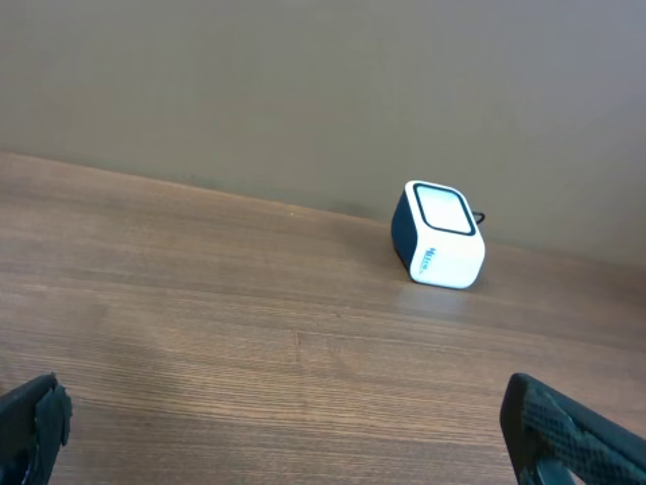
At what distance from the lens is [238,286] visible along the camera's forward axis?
1.424ft

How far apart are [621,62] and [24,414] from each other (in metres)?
0.771

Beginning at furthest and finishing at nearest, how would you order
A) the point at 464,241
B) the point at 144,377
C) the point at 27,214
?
the point at 464,241 → the point at 27,214 → the point at 144,377

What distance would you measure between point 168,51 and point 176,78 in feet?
0.109

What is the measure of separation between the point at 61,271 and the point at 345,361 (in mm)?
269

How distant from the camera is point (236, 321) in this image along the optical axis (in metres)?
0.388

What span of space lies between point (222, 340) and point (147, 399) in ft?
0.280

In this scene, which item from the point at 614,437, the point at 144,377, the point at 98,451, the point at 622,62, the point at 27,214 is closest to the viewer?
the point at 614,437

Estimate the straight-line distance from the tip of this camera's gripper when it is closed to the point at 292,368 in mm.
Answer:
272

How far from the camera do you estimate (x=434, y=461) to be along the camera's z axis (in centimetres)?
31.9

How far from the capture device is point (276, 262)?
495mm

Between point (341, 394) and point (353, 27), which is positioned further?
point (353, 27)

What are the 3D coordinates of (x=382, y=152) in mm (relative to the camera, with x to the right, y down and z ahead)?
(86, -130, 646)

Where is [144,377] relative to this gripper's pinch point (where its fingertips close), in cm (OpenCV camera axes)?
(-12.0, 6.4, 21.0)

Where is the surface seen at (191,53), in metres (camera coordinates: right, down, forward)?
(-0.167, -0.241, 0.541)

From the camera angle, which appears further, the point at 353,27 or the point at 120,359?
the point at 353,27

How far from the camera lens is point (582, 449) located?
0.073 metres

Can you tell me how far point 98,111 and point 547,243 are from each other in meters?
0.728

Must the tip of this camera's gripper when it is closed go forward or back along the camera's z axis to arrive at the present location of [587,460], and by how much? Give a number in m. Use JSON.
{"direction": "back", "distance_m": 0.023}

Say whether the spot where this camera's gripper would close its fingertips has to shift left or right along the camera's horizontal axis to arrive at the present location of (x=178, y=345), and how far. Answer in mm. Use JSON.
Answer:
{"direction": "left", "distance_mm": 107}

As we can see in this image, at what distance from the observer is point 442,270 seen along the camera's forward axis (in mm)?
534

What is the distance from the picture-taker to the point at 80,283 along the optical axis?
1.218 feet

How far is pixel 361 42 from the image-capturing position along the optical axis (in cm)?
56.8

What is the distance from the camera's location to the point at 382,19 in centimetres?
55.8

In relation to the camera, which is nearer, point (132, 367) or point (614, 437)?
point (614, 437)

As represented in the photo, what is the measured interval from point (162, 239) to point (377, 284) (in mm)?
249

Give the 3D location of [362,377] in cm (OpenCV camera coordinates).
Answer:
(3.3, 11.4, 37.2)
